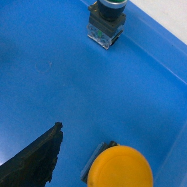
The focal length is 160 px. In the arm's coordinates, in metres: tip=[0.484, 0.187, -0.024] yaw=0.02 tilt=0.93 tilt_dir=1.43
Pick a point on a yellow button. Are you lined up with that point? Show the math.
Yellow button: pixel (120, 167)
Where the gripper would land if lowered straight down: (108, 141)
Gap right in the picture ≈ -0.005 m, after correcting for the viewing angle (in raw pixels, the point is right of the landing spot)
Gap up in the picture ≈ -0.022 m
Picture right, in the arm's axes = (cos(yaw), sin(yaw)) = (cos(0.02), sin(0.02)) = (1.000, 0.020)
Picture up, in the arm's axes = (-sin(yaw), cos(yaw)) = (-0.020, 1.000)
Move = gap right * picture right + gap up * picture up = -0.005 * (1.000, 0.020) + (-0.022) * (-0.020, 1.000) = (-0.005, -0.022) m
New position = tip + move = (0.484, 0.187) + (-0.005, -0.022) = (0.479, 0.165) m
Distance to move = sqrt((-0.005)^2 + (-0.022)^2) = 0.023 m
Lined up (within 0.02 m)? 0.023 >= 0.02, so no
